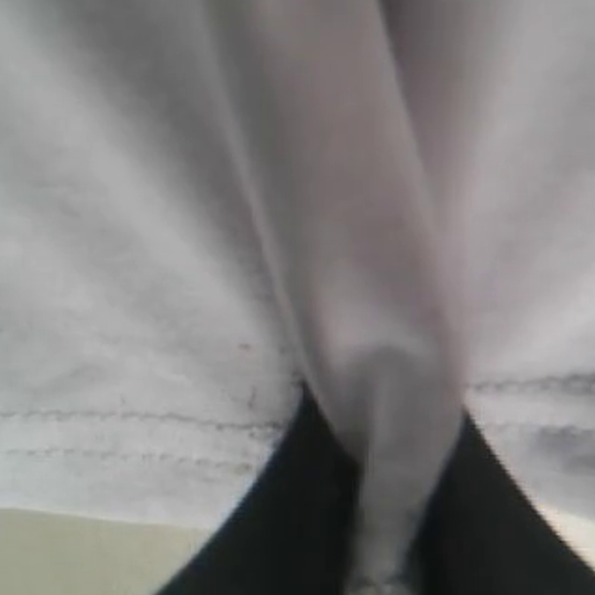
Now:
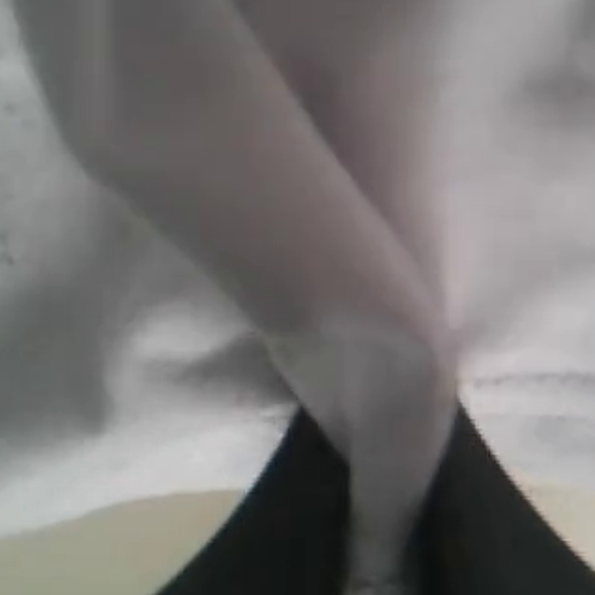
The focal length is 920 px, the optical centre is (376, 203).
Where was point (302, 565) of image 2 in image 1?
on the gripper
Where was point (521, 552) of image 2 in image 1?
on the gripper
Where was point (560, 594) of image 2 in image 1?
on the gripper
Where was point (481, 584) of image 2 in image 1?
on the gripper
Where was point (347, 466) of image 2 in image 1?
on the gripper
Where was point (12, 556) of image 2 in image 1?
out of view
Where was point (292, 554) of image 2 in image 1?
on the gripper
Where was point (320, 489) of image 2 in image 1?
on the gripper
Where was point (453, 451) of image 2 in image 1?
on the gripper
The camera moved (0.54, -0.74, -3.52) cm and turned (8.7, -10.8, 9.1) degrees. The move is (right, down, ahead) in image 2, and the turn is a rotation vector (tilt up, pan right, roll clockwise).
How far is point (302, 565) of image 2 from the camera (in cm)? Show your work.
In image 1: it moves with the camera, so can't triangulate
Depth by eye ≈ 7.6 cm
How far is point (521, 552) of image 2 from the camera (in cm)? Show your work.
In image 1: it moves with the camera, so can't triangulate
Depth by eye ≈ 7.8 cm
